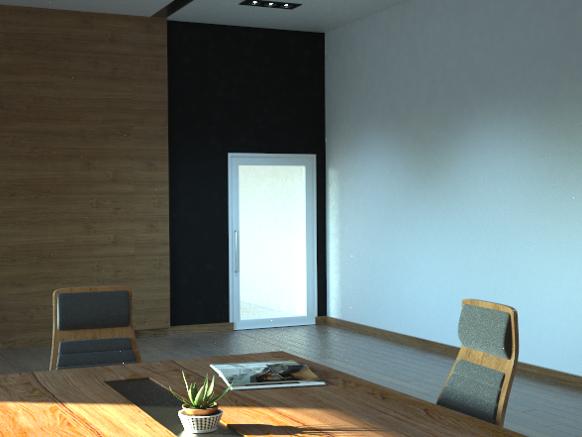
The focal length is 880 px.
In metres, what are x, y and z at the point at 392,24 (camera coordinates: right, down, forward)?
(1.12, -2.15, 9.78)

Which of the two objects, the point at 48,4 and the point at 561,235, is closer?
the point at 561,235

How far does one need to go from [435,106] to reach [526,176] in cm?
157

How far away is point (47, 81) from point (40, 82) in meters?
0.08

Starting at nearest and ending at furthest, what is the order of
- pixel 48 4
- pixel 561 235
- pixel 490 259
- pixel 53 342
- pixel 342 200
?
pixel 53 342 < pixel 561 235 < pixel 490 259 < pixel 48 4 < pixel 342 200

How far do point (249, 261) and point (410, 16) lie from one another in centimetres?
351

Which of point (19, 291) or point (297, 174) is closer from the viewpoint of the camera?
point (19, 291)

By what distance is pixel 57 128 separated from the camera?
380 inches

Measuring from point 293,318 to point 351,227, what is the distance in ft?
4.63

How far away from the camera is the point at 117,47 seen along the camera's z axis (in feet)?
32.6

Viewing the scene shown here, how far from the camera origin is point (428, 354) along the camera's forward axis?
8.94 metres

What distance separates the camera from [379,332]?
33.0ft

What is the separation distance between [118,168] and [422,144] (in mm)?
3424

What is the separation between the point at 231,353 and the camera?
9.04 m

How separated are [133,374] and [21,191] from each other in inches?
244

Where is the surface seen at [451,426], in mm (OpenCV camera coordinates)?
(527, 681, 2893)

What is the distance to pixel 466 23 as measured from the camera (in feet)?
28.2

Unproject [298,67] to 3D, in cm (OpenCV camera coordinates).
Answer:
(9, -189, 1105)

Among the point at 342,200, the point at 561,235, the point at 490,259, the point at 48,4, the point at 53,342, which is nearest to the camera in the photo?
the point at 53,342

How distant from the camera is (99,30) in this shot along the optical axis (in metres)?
9.84

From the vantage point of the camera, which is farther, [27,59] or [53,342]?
[27,59]

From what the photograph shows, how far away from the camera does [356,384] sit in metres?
3.56

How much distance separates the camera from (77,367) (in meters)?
4.28
